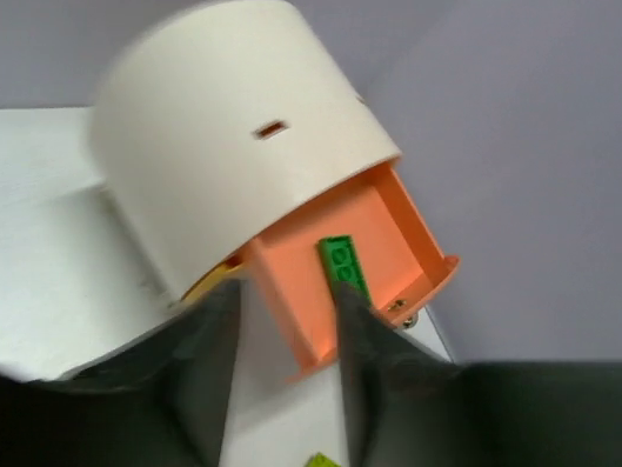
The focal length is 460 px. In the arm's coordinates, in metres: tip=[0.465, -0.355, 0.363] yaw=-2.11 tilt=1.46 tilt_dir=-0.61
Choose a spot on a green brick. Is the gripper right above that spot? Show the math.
Green brick: pixel (338, 252)
Going straight down, the gripper lands at: (77, 431)
Offset right in the picture: about 0.133 m
Offset up in the picture: about 0.125 m
Picture right, in the arm's axes = (cos(yaw), sin(yaw)) = (cos(-2.11), sin(-2.11)) = (-0.513, -0.858)
Picture up, in the arm's axes = (-sin(yaw), cos(yaw)) = (0.858, -0.513)
Move = offset right * picture right + offset up * picture up = 0.133 * (-0.513, -0.858) + 0.125 * (0.858, -0.513) = (0.039, -0.178) m
Goal = tip + move = (0.465, -0.355) + (0.039, -0.178) = (0.504, -0.533) m
Distance to move = sqrt(0.039^2 + (-0.178)^2) = 0.182 m
Lined up (within 0.02 m)? 0.182 >= 0.02, so no
